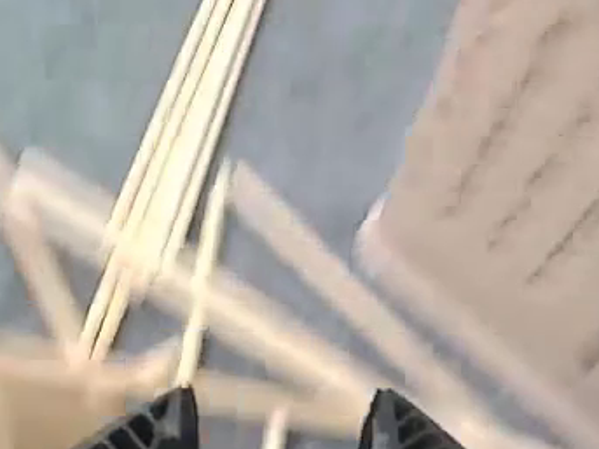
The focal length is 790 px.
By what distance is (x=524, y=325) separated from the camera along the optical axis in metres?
0.246

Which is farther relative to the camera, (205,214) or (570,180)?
(205,214)

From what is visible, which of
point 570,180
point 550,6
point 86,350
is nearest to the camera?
point 550,6

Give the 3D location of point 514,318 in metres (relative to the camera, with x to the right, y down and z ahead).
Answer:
(0.067, 0.029, 0.247)

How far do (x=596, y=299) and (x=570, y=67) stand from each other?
0.069 m

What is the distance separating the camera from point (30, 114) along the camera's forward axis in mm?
282

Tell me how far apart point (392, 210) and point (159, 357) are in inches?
3.50

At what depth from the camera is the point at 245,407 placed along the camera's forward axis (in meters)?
0.237

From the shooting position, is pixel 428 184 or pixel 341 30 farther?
pixel 341 30

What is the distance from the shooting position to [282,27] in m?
0.323

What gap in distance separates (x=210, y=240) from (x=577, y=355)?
0.120 meters

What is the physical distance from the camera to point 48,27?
11.95 inches

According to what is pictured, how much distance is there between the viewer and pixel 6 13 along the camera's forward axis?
30.3cm

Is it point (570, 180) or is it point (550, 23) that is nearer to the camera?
point (550, 23)

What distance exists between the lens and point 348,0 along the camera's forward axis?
0.336 m

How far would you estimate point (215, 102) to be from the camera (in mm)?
290

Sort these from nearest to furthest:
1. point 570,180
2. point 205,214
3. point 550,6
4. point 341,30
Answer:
point 550,6
point 570,180
point 205,214
point 341,30

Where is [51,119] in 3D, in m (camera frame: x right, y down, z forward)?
(-0.089, -0.038, 0.282)

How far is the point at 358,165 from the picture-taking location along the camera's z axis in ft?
0.963

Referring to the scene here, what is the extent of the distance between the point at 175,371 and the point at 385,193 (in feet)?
0.336

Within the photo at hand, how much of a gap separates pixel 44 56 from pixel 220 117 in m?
0.071

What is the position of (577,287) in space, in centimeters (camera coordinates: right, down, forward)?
(7.6, 1.7, 22.0)

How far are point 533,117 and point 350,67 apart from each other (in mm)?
132
